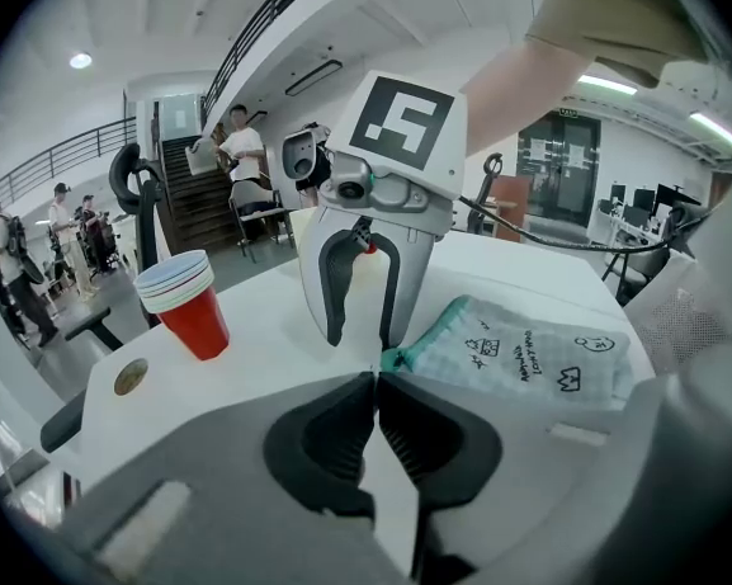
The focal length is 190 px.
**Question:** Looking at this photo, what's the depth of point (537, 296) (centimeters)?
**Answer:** 22.6

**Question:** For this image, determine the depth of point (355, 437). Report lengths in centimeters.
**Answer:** 8.2

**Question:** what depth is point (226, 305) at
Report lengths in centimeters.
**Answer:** 26.6

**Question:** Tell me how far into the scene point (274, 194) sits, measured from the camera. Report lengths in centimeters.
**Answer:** 184.2

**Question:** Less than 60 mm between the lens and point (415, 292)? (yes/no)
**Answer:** no

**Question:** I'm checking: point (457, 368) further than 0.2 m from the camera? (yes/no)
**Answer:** no

